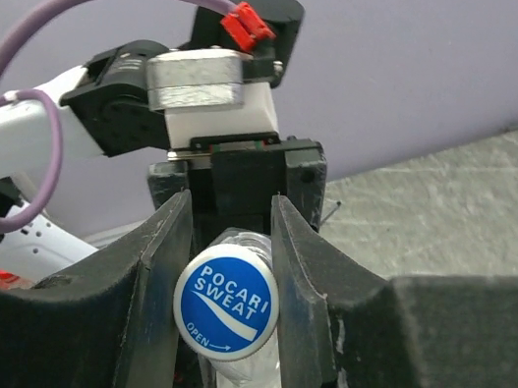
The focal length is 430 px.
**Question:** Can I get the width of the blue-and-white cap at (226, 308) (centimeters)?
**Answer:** 2.9 centimeters

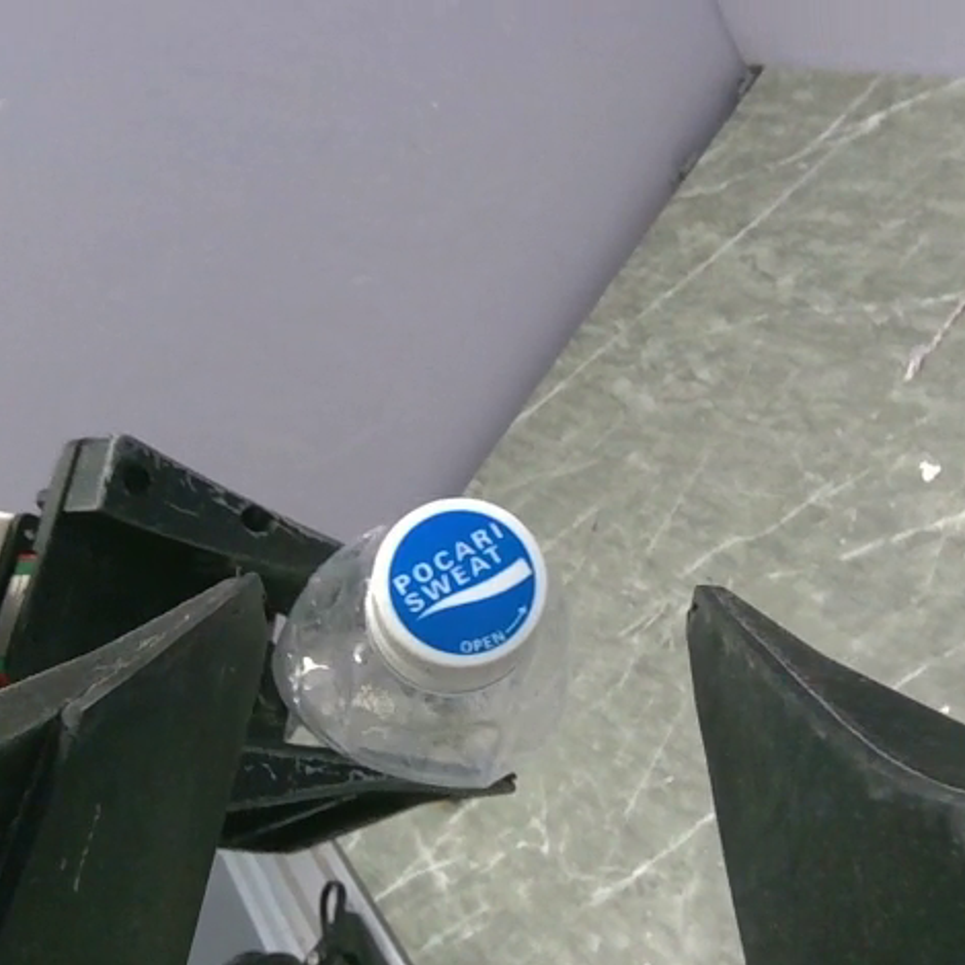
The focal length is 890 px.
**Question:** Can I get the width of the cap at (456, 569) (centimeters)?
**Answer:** 2.9 centimeters

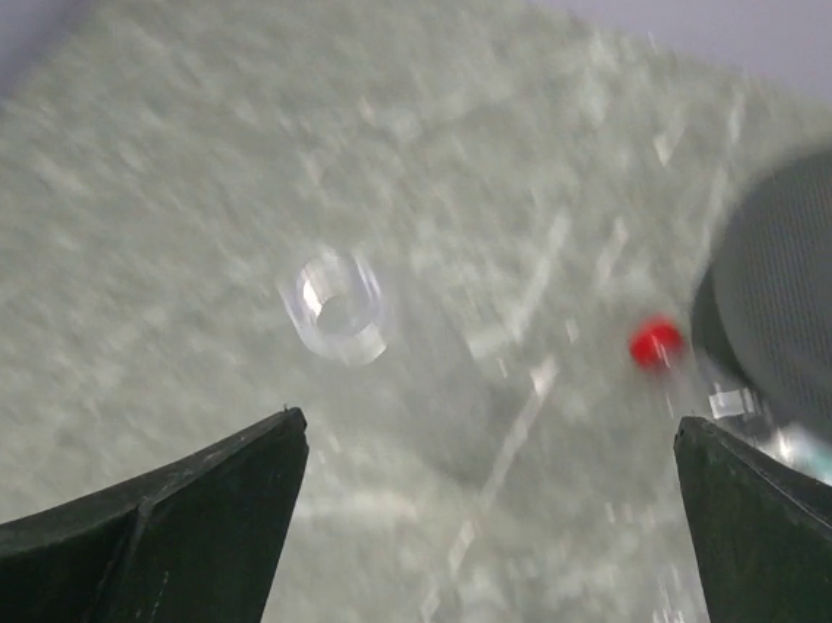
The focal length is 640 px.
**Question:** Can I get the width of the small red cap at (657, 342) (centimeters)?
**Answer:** 3.3 centimeters

